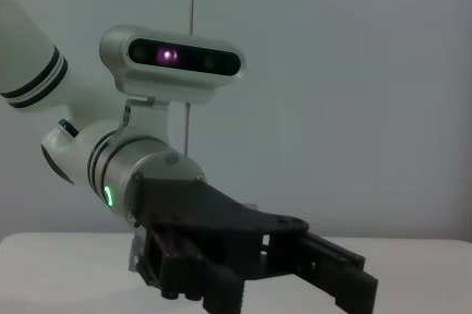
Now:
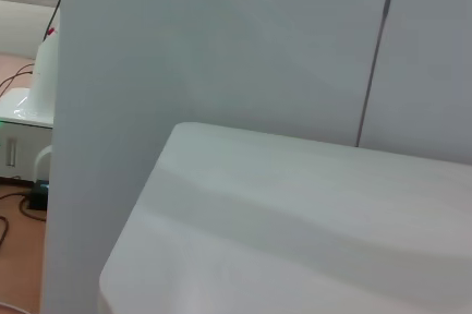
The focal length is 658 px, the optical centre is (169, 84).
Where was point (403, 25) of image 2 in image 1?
[204, 116]
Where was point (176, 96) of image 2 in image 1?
[1, 209]
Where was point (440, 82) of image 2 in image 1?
[244, 163]
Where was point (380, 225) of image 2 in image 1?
out of view
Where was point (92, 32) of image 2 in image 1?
out of view
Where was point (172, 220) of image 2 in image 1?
out of view
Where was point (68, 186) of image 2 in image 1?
out of view
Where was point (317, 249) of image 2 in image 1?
out of view
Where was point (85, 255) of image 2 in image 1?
out of view
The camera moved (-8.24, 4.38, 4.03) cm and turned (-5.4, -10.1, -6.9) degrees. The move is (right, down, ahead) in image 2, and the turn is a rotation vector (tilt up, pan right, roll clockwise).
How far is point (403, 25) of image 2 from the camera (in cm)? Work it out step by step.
Same point in image 1: (204, 116)
Lens distortion: small
Without the rotation = (204, 116) rotated by (5.4, 10.1, 6.9) degrees = (322, 65)
Parallax in x = 322 - 403 = -81 px
Pixels from centre = 322 - 169 = 153 px
Depth = (focal length × move right - pixels from centre × move ahead) / parallax = (658 × (-8.24) - 153 × 4.03) / (-81) = (-5421.92 - 616.59) / (-81) = -6038.51 / (-81) = 74.5 cm
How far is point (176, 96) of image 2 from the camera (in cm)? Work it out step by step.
Same point in image 1: (1, 209)
Lens distortion: small
Without the rotation = (1, 209) rotated by (5.4, 10.1, 6.9) degrees = (112, 130)
Parallax in x = 112 - 176 = -64 px
Pixels from centre = 112 - 169 = -57 px
Depth = (focal length × move right - pixels from centre × move ahead) / parallax = (658 × (-8.24) - (-57) × 4.03) / (-64) = (-5421.92 - (-229.71)) / (-64) = -5192.21 / (-64) = 81.1 cm
